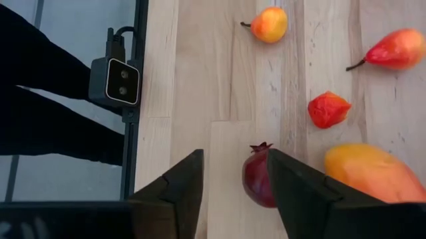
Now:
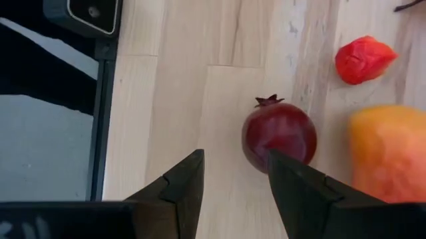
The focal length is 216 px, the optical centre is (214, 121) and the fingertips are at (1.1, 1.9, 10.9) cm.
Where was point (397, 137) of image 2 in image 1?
[357, 170]
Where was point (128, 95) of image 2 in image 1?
[149, 149]
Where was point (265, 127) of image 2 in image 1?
[258, 170]
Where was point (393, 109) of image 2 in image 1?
[353, 147]
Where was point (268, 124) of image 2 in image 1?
[260, 167]
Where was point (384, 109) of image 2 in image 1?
[347, 147]
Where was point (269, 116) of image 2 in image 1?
[260, 160]
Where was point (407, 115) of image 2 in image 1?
[363, 152]
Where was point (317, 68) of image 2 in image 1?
[296, 117]
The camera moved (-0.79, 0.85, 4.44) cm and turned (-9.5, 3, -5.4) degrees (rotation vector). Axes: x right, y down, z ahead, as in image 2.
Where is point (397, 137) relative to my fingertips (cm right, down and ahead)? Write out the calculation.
Match in image 1: (357, 170)
Lens distortion: small
Without the rotation = (357, 170) rotated by (9.5, -3, 5.4) degrees = (334, 144)
Shift in x = 334 - 397 = -63 px
Pixels from centre = 334 - 214 = 120 px
Depth = (focal length × move right - pixels from centre × move ahead) / shift = (216 × (-0.79) - 120 × 4.44) / (-63) = (-170.64 - 532.8) / (-63) = -703.44 / (-63) = 11.2 cm
Right of the camera = (x - centre x) × depth / focal length = (397 - 214) × 11.2 / 216 = 9.5 cm
Down from the camera = (y - centre y) × depth / focal length = (137 - 121) × 11.2 / 216 = 0.8 cm
Offset = (right, down, depth) - fingertips = (9.5, 0.8, 11.2) - (1.1, 1.9, 10.9) = (8.4, -1.1, 0.3) cm
Would the fingertips close on that exact spot? no
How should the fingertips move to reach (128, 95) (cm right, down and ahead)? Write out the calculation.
Match in image 1: (149, 149)
Lens distortion: small, but there's too little parallax to triangulate reliably
Depth by eye ≈ 19.9 cm
Right of the camera = (x - centre x) × depth / focal length = (128 - 214) × 19.9 / 216 = -7.9 cm
Down from the camera = (y - centre y) × depth / focal length = (95 - 121) × 19.9 / 216 = -2.4 cm
Offset = (right, down, depth) - fingertips = (-7.9, -2.4, 19.9) - (1.1, 1.9, 10.9) = (-9.0, -4.3, 9.0) cm
Would the fingertips close on that exact spot? no
